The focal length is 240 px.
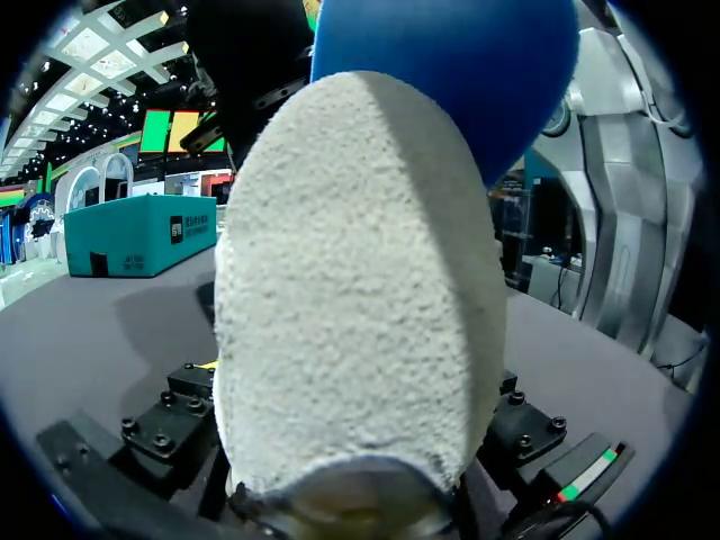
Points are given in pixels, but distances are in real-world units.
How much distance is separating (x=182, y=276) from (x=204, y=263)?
0.09 m

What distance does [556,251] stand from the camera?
3.016ft

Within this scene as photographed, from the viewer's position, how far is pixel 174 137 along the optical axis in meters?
3.73

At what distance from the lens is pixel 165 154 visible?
12.319 ft

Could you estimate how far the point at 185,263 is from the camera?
39.7cm

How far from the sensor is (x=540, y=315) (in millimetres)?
241

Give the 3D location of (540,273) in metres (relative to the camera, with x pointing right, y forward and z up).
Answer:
(0.902, 0.881, -0.022)

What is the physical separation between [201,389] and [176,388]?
0.47 inches

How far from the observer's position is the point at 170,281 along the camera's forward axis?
29.3 cm

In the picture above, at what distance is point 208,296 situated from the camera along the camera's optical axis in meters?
0.26

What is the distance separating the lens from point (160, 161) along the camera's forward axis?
3738 mm

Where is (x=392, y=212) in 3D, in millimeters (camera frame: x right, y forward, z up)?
(8, 44, 11)

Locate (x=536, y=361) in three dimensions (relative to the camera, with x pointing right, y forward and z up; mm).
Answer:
(158, 148, -79)

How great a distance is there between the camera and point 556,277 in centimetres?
77.4

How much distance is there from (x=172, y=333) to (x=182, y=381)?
15.2 cm
